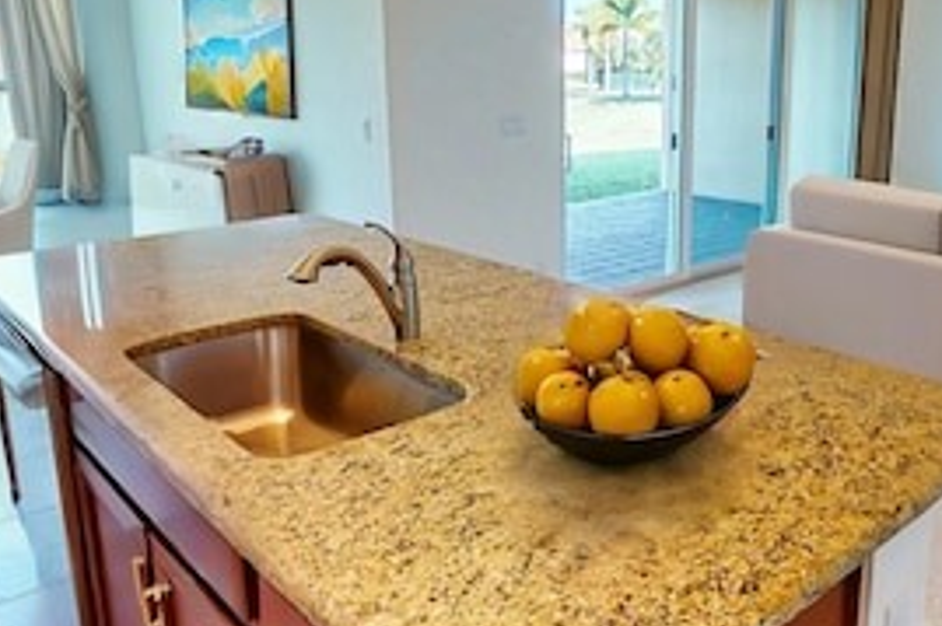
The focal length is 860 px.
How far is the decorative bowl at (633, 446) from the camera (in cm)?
97.5
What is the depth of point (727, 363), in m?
1.028
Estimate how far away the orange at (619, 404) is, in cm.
94.9
